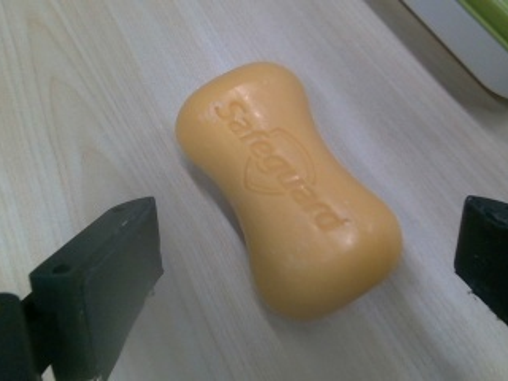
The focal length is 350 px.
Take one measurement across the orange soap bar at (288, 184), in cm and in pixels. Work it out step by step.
Physical size: about 8.9 cm
Edges: (229, 71), (351, 301)
Apparent size = sqrt((351 - 229)^2 + (301 - 71)^2) = 260 px
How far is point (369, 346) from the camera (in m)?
0.121
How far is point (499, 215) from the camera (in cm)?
7.8
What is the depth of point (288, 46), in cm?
15.8
